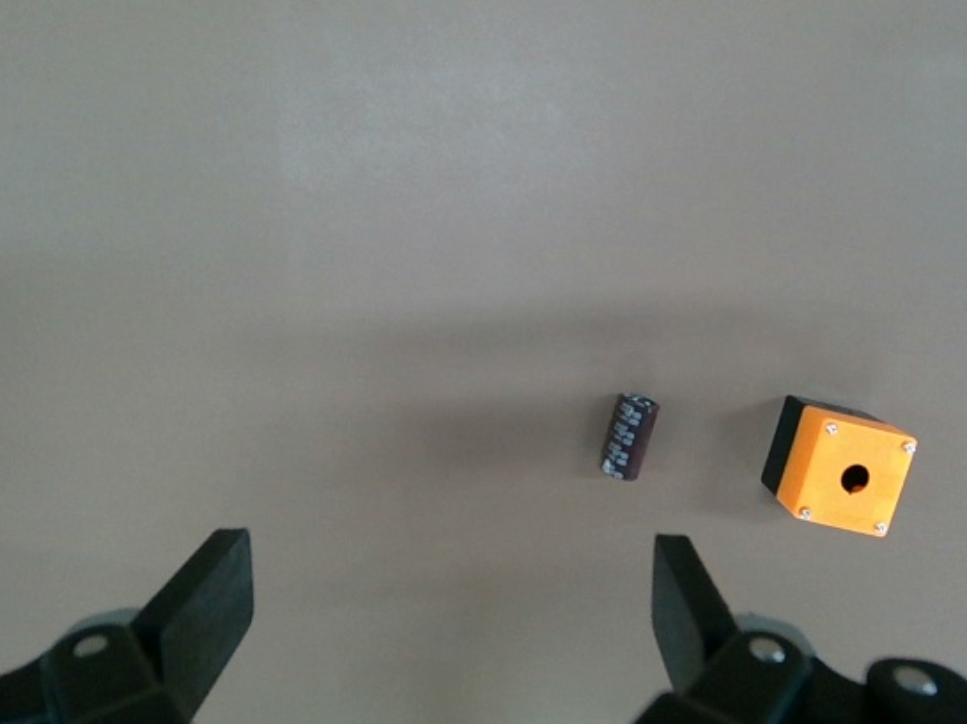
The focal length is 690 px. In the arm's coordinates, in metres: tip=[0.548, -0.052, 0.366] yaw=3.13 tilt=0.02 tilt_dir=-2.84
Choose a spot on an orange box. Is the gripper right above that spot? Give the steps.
Orange box: pixel (836, 468)
Going straight down, the gripper lands at: (478, 327)
Error right in the image ~ 0.252 m
Error up in the image ~ -0.097 m
Image right, in the arm's axes = (cos(yaw), sin(yaw)) = (cos(3.13), sin(3.13)) = (-1.000, 0.012)
Image up, in the arm's axes = (-sin(yaw), cos(yaw)) = (-0.012, -1.000)
Move = error right * image right + error up * image up = 0.252 * (-1.000, 0.012) + (-0.097) * (-0.012, -1.000) = (-0.251, 0.100) m
Goal = tip + move = (0.548, -0.052) + (-0.251, 0.100) = (0.297, 0.048) m
Distance to move = sqrt((-0.251)**2 + 0.100**2) = 0.270 m
Lined up (within 0.02 m)? 0.270 >= 0.02, so no
